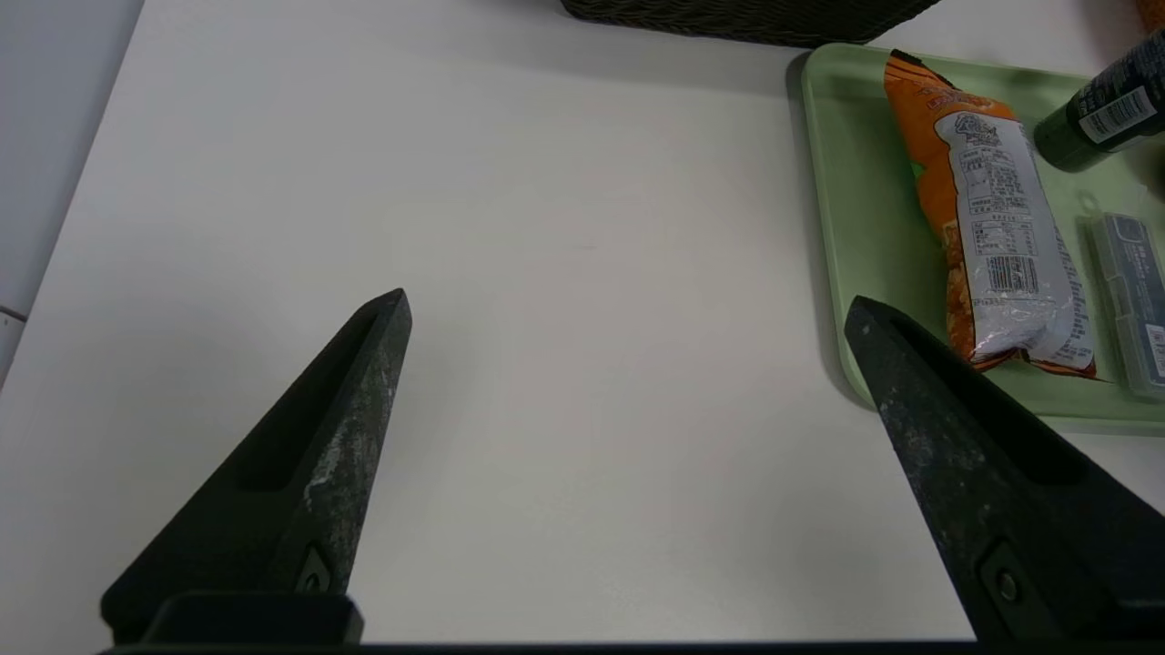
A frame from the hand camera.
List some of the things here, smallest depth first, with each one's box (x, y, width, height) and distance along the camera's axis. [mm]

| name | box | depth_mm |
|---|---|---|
| orange snack bag | [885, 50, 211, 328] | 310 |
| dark green bottle | [1034, 30, 131, 142] | 369 |
| green tray | [802, 44, 363, 382] | 370 |
| clear plastic case | [1089, 214, 76, 187] | 379 |

